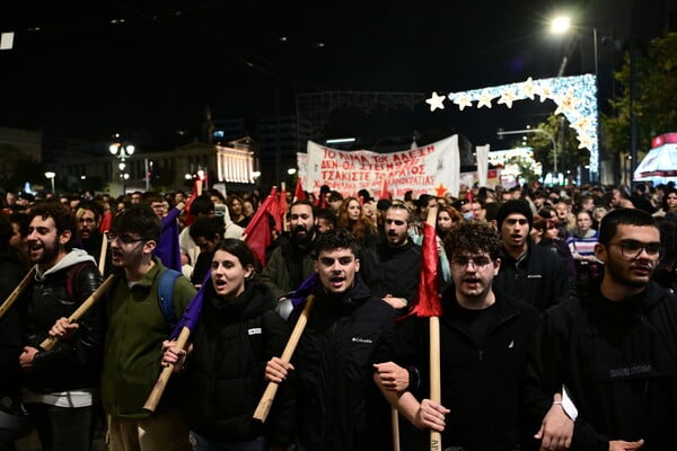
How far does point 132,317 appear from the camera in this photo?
168 inches

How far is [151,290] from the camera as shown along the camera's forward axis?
433 centimetres

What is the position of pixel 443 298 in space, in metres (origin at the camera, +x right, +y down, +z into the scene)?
(0.57, 0.39, 3.59)

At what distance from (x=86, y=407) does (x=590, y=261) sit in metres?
5.60

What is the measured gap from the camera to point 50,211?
4.66 metres

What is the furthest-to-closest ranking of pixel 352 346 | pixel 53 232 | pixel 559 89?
pixel 559 89 > pixel 53 232 > pixel 352 346

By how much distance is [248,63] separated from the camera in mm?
21375

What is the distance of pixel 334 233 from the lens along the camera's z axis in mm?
4211

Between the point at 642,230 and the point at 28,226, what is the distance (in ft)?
12.9

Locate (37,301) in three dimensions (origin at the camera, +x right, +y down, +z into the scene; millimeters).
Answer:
(-2025, 513, 4469)

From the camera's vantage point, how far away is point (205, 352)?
4.02m

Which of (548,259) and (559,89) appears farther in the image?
(559,89)

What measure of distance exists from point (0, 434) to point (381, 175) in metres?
10.1

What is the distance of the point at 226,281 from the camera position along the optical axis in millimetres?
4094

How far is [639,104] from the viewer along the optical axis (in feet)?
89.7

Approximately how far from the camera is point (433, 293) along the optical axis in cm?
356

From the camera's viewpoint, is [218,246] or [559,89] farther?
[559,89]

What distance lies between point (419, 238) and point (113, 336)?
4.02m

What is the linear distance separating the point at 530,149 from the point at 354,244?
74.7 m

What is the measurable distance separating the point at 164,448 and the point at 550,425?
2491 mm

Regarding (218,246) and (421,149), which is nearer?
(218,246)

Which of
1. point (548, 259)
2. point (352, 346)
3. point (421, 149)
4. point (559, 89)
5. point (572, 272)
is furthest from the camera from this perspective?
point (559, 89)

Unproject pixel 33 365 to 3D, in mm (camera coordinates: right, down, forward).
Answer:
(-1949, 897, 4238)
